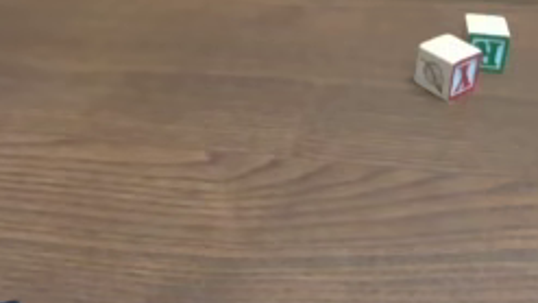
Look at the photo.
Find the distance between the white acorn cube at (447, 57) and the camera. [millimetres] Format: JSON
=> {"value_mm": 460}
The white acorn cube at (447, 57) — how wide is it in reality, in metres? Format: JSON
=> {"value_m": 0.042}
